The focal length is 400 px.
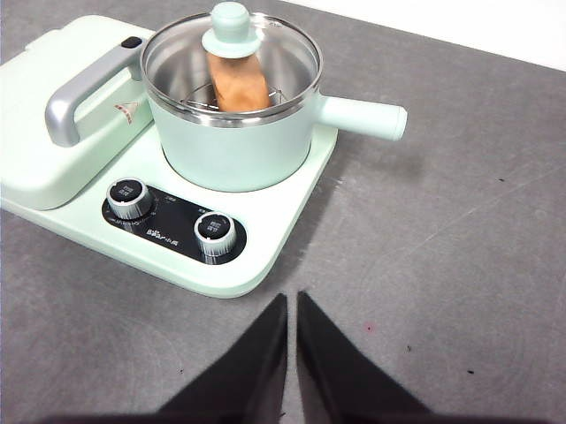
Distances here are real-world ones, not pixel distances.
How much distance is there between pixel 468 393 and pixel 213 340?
0.21 metres

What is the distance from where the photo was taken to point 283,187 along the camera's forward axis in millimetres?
380

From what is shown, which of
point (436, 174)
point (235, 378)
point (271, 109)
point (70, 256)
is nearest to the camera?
point (235, 378)

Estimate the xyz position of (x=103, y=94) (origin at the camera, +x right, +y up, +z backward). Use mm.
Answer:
(-176, 110, -380)

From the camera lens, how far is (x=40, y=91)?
39.4cm

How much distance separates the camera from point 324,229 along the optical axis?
1.376 ft

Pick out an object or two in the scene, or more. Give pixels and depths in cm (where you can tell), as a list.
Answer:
- control panel (172,226): 34.5 cm
- flat grill cover (40,115)
- orange-brown potato (236,81): 34.6 cm
- small steamer (231,141): 32.1 cm
- chrome handle (85,93): 34.4 cm

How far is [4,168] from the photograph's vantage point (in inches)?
13.16

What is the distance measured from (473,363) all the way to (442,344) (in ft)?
0.09

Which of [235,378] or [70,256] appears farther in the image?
[70,256]

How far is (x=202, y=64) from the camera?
1.290ft

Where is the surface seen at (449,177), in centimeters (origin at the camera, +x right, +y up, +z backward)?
(18.9, 3.9, -47.3)

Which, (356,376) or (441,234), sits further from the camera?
(441,234)

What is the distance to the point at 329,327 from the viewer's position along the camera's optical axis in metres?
0.10

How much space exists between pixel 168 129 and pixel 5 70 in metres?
0.23

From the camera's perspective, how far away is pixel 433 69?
1.993ft

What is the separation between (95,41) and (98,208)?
21.9 cm

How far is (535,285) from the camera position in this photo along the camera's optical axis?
15.39 inches
